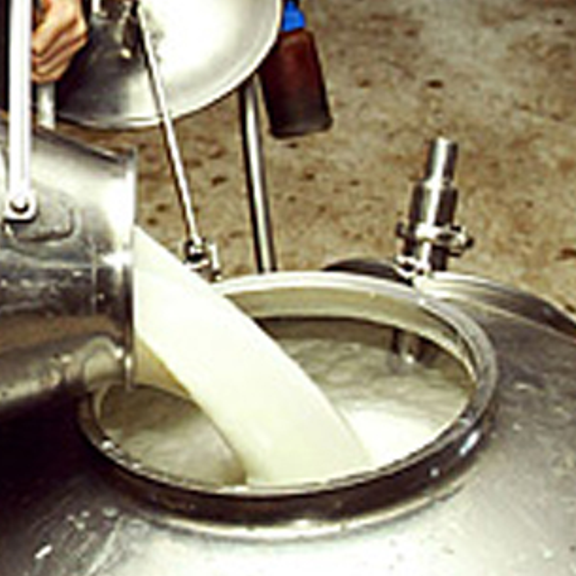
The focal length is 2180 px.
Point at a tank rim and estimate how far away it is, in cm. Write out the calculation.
Location: (344, 488)
Edges: (133, 491), (491, 344)
Apparent size = √((491 − 133)² + (491 − 344)²) = 387 px
True size ≈ 25.5 cm
Distance from the camera = focal length × true size ÷ apparent size = 2180 × 25.5 ÷ 387 = 143.6 cm
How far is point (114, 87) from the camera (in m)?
1.96
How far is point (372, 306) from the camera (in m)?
1.59
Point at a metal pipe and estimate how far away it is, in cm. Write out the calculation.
Location: (176, 161)
Edges: (138, 4), (206, 278)
Apparent size = √((206 − 138)² + (278 − 4)²) = 282 px
True size ≈ 22.3 cm
Distance from the camera = focal length × true size ÷ apparent size = 2180 × 22.3 ÷ 282 = 172.4 cm
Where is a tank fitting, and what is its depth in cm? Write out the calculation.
Location: (431, 218)
Edges: (422, 276), (446, 138)
Apparent size = √((446 − 422)² + (276 − 138)²) = 140 px
True size ≈ 11.5 cm
Distance from the camera = focal length × true size ÷ apparent size = 2180 × 11.5 ÷ 140 = 179.1 cm
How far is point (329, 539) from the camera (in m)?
1.41
